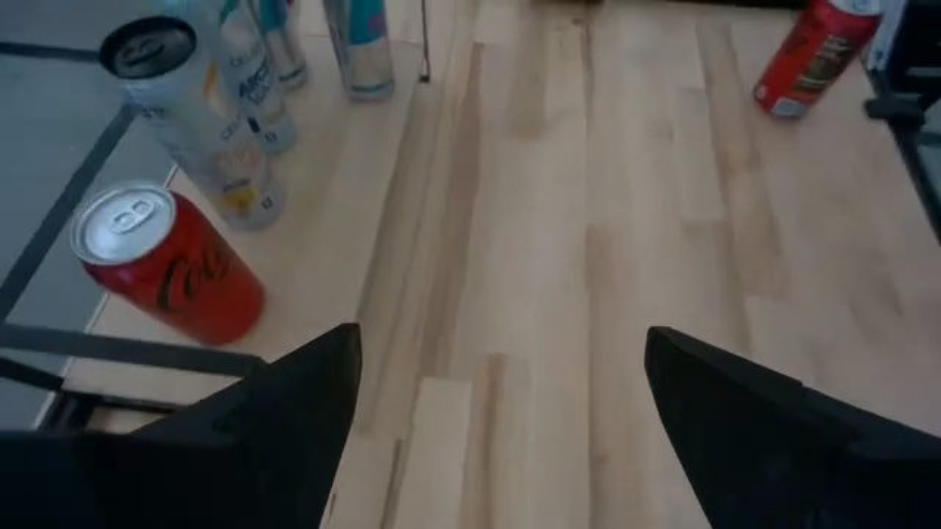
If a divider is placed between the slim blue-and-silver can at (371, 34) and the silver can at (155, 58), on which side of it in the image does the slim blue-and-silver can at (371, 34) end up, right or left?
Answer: right
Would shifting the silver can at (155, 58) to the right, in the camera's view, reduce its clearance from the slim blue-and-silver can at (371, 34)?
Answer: yes
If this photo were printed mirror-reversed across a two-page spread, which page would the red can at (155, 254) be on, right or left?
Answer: right
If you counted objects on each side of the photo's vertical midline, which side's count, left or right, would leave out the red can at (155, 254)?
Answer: right
